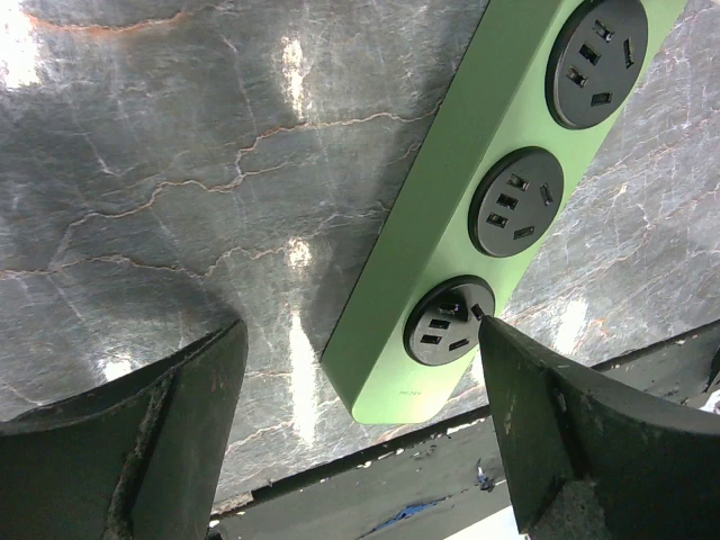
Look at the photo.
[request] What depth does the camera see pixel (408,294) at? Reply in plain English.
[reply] The distance between the lens and pixel (408,294) is 13.9cm.
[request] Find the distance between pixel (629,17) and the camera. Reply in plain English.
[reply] In this image, the depth of pixel (629,17) is roughly 12.0cm.
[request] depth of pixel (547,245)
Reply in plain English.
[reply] The range from the camera to pixel (547,245) is 20.4cm.
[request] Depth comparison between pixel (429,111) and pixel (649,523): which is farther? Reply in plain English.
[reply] In this photo, of pixel (429,111) and pixel (649,523), the more distant one is pixel (429,111).
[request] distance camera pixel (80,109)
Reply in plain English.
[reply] Seen from the camera, pixel (80,109) lies at a depth of 10.2cm.
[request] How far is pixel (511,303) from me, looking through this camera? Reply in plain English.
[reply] The distance between the camera and pixel (511,303) comes out to 21.3cm.
